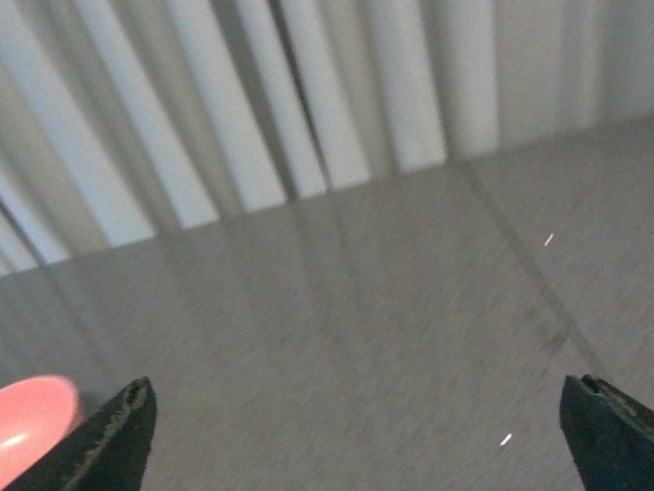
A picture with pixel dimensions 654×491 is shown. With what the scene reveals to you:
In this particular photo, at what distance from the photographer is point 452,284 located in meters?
0.493

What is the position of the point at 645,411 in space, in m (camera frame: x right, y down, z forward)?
(0.053, 0.028, 0.087)

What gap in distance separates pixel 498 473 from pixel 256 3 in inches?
22.31

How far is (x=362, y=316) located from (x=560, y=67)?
45.9 cm

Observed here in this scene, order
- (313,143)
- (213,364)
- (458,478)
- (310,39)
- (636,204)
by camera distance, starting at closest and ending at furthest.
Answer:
(458,478)
(213,364)
(636,204)
(310,39)
(313,143)

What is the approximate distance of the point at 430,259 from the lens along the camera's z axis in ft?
1.761

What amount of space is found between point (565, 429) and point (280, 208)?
666 mm

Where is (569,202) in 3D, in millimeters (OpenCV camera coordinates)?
(259, -45, 563)

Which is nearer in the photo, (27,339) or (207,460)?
(207,460)

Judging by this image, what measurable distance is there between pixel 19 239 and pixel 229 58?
0.452 metres

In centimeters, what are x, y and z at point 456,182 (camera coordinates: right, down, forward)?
(16.5, -8.0, 67.1)

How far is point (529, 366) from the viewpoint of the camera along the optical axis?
1.257ft

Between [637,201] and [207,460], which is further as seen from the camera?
[637,201]

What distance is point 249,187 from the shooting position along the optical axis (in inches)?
29.62

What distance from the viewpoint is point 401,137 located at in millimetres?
727

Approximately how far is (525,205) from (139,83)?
0.503 meters

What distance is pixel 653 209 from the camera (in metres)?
0.512

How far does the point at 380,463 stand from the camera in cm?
34.2

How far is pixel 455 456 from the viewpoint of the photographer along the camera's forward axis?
33.2 cm

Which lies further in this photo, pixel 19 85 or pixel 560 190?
pixel 19 85

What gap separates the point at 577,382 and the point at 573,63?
0.712 m

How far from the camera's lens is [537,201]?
581 mm

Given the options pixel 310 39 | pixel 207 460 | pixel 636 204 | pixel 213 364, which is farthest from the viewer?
pixel 310 39
